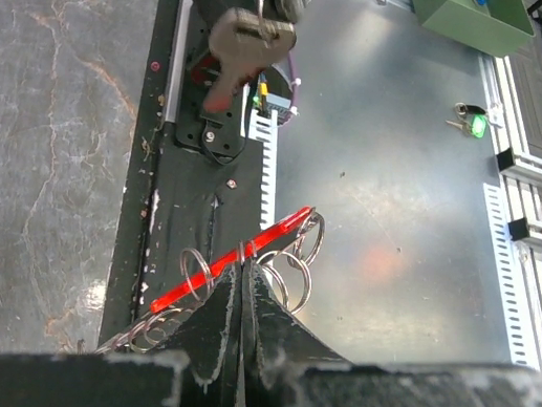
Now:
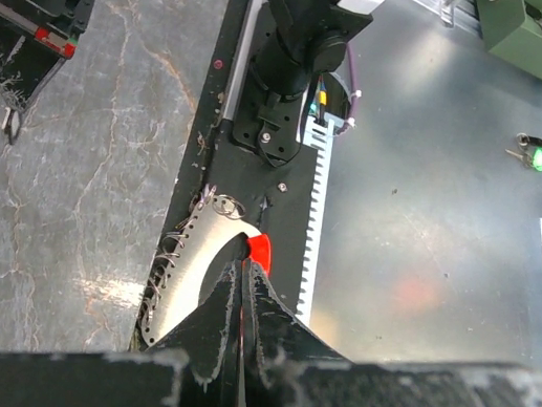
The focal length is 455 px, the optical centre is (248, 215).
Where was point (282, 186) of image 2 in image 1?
[231, 183]
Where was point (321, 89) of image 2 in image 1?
[262, 81]
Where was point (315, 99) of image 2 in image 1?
[256, 91]
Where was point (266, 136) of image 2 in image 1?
[210, 135]
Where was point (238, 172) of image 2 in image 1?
[186, 174]
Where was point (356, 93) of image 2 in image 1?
[296, 81]
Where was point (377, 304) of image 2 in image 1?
[336, 286]
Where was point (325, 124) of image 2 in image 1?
[268, 115]
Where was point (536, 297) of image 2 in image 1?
[484, 259]
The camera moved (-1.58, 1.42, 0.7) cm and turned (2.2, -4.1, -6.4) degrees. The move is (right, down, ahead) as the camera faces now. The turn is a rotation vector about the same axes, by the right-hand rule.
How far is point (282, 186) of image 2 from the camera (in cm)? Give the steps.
In image 1: (231, 183)
Lens distortion: small
Corrected for the turn = (231, 183) rotated by (-2.2, 4.1, 6.4) degrees = (266, 201)
Shift in x = 266 - 282 = -16 px
Pixels from centre = 266 - 248 = 18 px
Depth = (focal length · move right - pixels from centre · move ahead) / shift = (455 · (-1.58) - 18 · 0.7) / (-16) = (-718.9 - 12.6) / (-16) = -731.5 / (-16) = 45.7 cm
